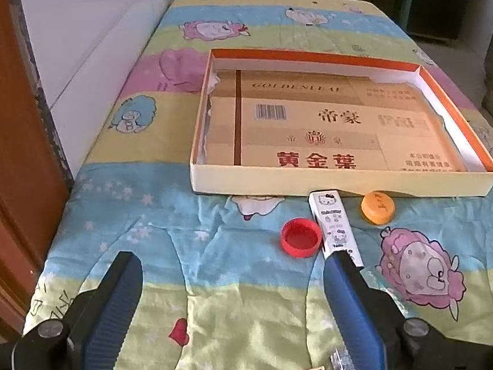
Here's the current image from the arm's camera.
Q1. Which would survive longer if the image were gradually cropped from the right: the red cap at (301, 236) or the orange cap at (377, 205)?
A1. the red cap

Q2. If the red cap at (301, 236) tows the orange cap at (377, 205) behind it, which way is the pair heading in the image, right or left?
A2. left

